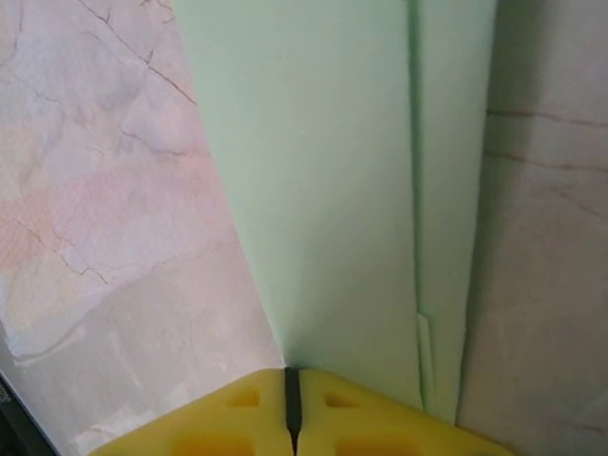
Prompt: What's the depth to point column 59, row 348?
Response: 8.6 inches

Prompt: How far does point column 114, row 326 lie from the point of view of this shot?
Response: 6.3 inches

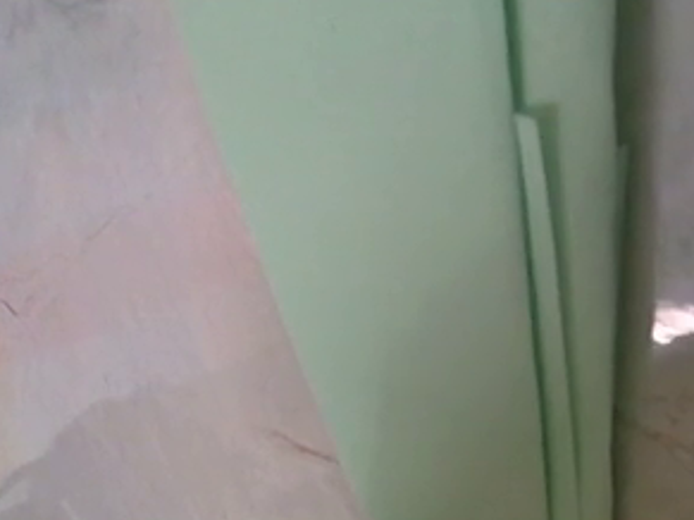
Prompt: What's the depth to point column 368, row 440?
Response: 3.2 inches

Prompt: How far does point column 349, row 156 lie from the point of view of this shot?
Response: 2.9 inches

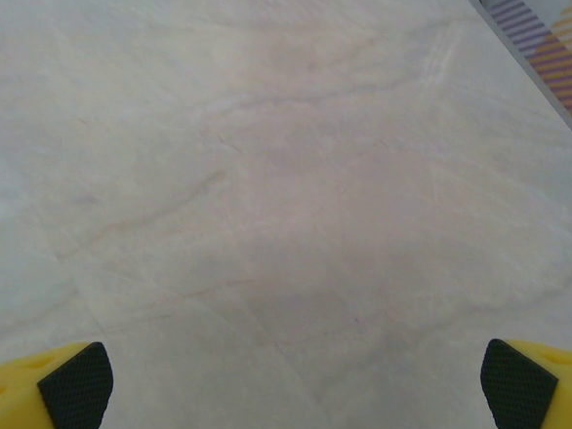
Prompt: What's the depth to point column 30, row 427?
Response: 2.6 inches

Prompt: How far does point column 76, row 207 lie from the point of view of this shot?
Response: 8.0 inches

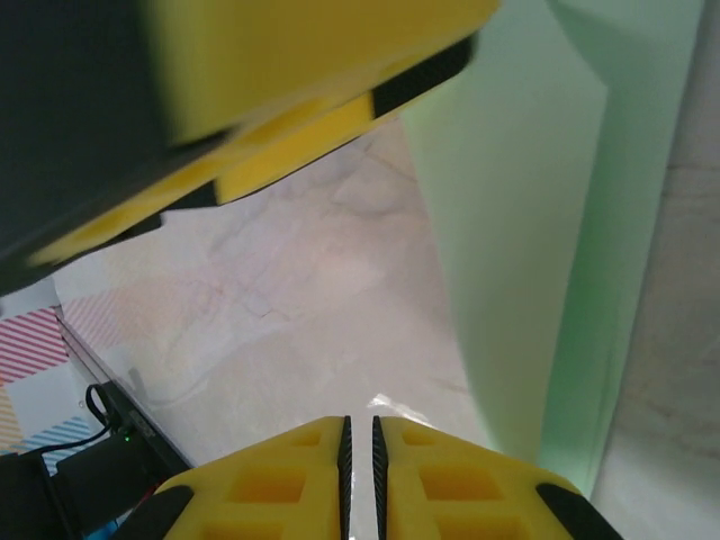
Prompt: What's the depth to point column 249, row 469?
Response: 2.7 inches

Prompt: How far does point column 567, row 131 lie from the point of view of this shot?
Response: 3.2 inches

